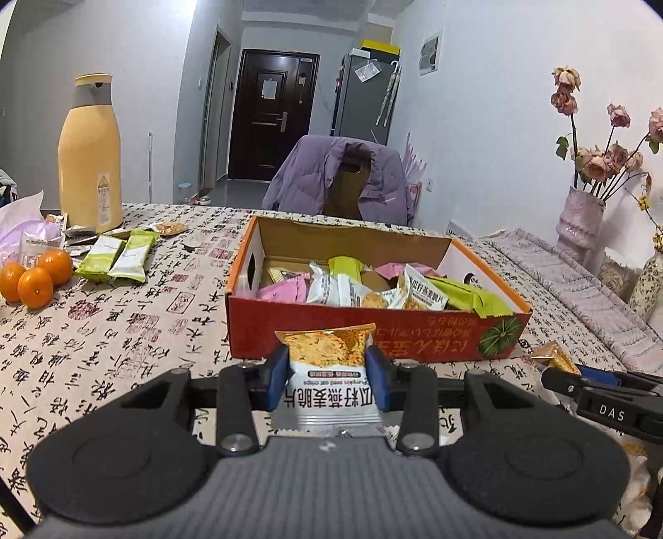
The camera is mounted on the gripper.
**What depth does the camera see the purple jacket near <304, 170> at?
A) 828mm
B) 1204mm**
B)

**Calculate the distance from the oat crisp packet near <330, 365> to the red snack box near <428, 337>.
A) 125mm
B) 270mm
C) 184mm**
C)

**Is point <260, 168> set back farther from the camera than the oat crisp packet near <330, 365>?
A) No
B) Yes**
B)

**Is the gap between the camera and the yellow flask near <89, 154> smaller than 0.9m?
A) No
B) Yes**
B)

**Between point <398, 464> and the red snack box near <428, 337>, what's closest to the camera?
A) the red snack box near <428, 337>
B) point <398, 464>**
B)

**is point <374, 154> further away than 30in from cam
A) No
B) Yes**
B)

